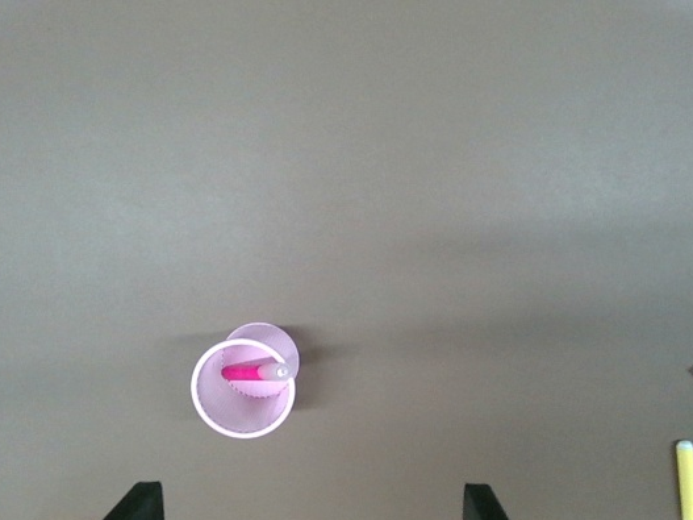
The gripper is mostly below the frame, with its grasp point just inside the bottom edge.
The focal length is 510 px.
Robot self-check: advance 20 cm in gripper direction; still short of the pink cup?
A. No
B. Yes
B. Yes

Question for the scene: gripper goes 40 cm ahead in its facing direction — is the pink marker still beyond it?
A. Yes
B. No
B. No

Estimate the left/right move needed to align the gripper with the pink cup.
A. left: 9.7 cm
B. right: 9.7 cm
A. left: 9.7 cm

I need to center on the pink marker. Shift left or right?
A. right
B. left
B. left

